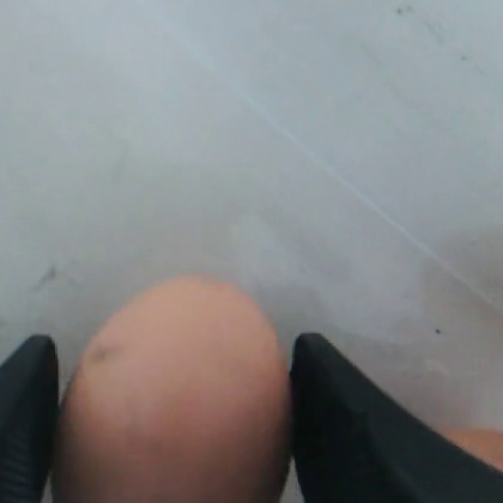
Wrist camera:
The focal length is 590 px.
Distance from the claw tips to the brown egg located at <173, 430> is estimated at 23 mm.
